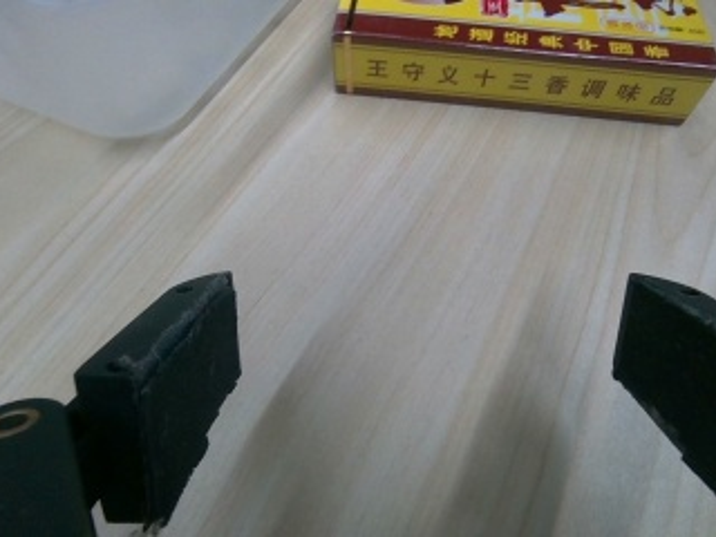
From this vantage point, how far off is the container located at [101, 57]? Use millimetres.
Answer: The camera is 178 mm from the container located at [101, 57].
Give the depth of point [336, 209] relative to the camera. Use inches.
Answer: Estimated at 5.7 in.
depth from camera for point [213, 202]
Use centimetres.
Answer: Estimated at 14.8 cm.
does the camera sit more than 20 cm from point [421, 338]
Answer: No.
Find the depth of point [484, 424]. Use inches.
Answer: It's roughly 4.5 in from the lens.
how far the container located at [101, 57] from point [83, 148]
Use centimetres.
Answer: I'd say 4.2 cm.
